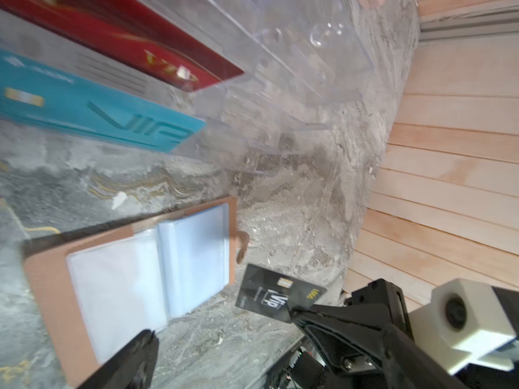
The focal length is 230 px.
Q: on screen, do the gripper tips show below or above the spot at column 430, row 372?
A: above
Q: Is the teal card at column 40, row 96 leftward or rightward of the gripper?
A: left
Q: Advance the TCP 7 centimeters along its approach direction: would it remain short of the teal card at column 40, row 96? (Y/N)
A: N
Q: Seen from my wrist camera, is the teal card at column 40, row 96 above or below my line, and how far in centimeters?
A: up: 8.4
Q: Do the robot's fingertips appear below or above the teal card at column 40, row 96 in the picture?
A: below
